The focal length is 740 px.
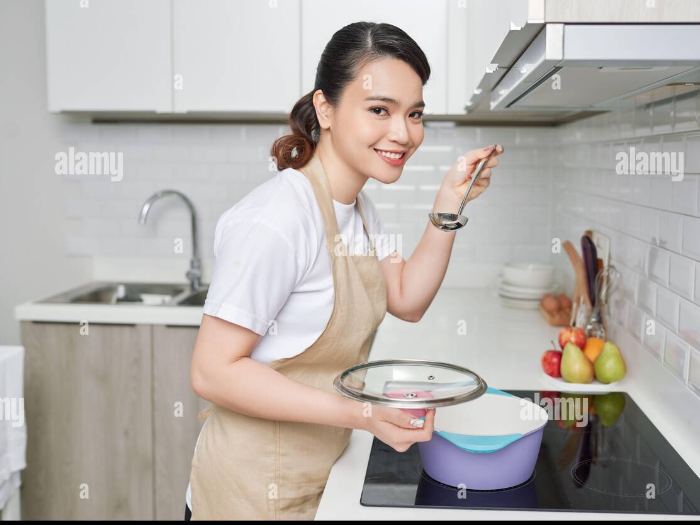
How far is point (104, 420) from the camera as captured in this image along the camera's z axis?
8.39 feet

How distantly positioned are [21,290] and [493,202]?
1944 millimetres

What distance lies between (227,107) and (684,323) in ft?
5.80

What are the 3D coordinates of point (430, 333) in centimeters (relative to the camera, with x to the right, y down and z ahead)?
(25, 22, 229)

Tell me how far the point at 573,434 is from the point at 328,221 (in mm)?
650

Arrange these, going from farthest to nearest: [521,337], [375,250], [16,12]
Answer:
[16,12]
[521,337]
[375,250]

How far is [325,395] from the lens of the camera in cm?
114

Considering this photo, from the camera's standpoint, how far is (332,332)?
1294 millimetres

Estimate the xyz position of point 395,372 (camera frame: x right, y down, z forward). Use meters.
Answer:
(0.07, 0.18, 1.18)

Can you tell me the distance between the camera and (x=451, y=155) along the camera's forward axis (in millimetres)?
3071

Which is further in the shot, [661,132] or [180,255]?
[180,255]

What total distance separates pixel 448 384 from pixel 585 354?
887mm

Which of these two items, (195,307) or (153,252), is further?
(153,252)

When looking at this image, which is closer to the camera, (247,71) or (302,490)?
(302,490)

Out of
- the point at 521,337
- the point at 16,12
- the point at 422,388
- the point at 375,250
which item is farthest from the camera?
the point at 16,12

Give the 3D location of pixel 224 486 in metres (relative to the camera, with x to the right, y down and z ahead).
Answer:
(-0.22, 0.40, 1.33)

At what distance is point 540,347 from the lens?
217 cm

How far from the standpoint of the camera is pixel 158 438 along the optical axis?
100 inches

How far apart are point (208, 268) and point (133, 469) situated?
92cm

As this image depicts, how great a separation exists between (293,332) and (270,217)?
0.22 m

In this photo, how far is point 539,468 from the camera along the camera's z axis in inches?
50.7

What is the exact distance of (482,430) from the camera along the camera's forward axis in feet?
4.45

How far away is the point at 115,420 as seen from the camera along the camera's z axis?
101 inches
